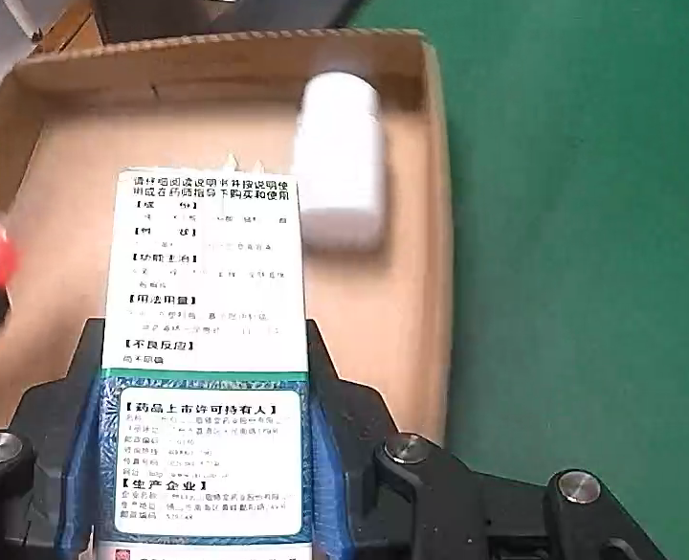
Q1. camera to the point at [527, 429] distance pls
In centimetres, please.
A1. Estimated at 19.7 centimetres.

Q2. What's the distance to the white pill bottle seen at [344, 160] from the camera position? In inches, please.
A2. About 7.9 inches from the camera.

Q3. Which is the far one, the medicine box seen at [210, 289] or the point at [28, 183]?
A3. The point at [28, 183] is farther.

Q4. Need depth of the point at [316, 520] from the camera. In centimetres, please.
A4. Around 9.4 centimetres.

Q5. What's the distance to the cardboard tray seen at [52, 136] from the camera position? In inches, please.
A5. Roughly 10.4 inches from the viewpoint.

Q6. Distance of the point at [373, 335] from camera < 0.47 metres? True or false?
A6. True.

